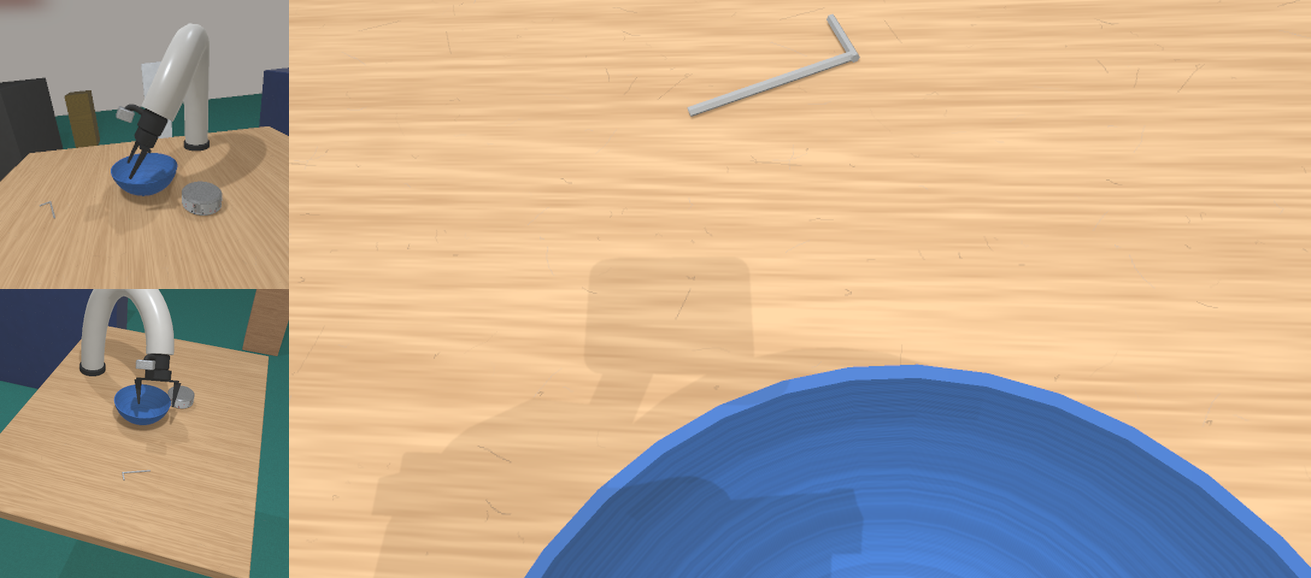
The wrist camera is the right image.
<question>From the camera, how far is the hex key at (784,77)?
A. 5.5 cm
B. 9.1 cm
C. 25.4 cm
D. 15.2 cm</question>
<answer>C.</answer>
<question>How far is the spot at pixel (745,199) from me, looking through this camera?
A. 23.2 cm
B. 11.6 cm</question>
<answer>A.</answer>
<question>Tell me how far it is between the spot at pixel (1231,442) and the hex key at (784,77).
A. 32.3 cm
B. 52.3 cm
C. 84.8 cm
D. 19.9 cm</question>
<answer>D.</answer>
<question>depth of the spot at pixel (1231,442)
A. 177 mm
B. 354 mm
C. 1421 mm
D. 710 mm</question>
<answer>A.</answer>
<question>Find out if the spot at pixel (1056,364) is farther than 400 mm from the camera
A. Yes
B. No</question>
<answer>B.</answer>
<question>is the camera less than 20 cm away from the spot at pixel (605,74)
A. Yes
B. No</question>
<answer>B.</answer>
